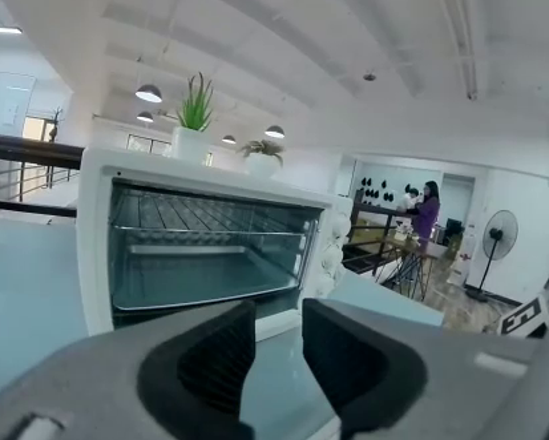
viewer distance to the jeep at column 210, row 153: not visible
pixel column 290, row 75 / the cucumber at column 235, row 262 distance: not found
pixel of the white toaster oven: column 210, row 246
